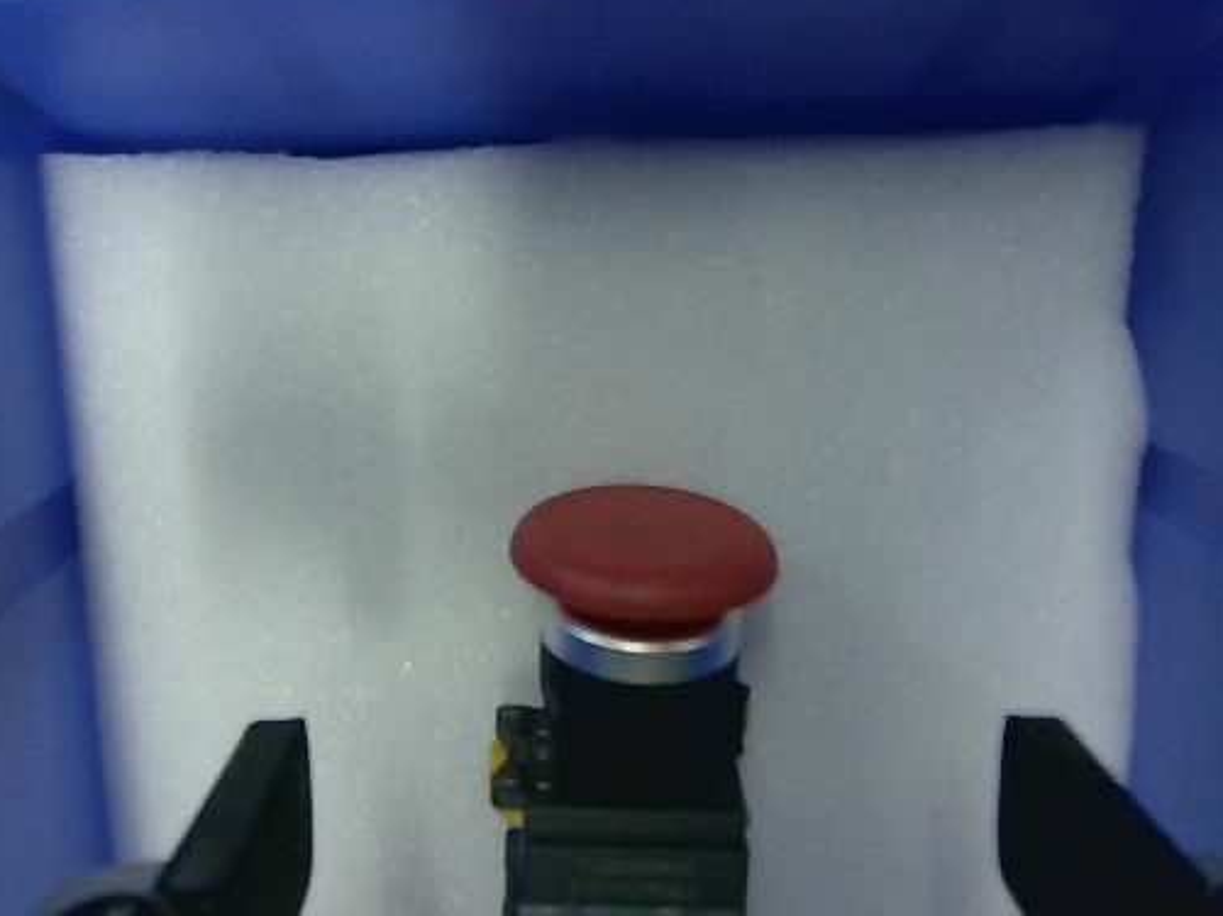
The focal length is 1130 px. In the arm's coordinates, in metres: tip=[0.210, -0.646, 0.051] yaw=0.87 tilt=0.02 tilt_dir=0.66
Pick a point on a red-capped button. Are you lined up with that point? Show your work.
Red-capped button: at (628, 555)
Where the gripper would land: (665, 740)
Gap right in the image ≈ -0.006 m
Gap up in the image ≈ 0.027 m
Image right, in the arm's axes = (cos(yaw), sin(yaw)) = (cos(0.87), sin(0.87)) = (0.645, 0.764)
Image up, in the arm's axes = (-sin(yaw), cos(yaw)) = (-0.764, 0.645)
Move = gap right × image right + gap up × image up = -0.006 × (0.645, 0.764) + 0.027 × (-0.764, 0.645) = (-0.024, 0.013) m
New position = tip + move = (0.210, -0.646) + (-0.024, 0.013) = (0.186, -0.633) m
Distance to move = √((-0.024)² + 0.013²) = 0.027 m
Lined up (within 0.02 m)? 0.027 ≥ 0.02, so no
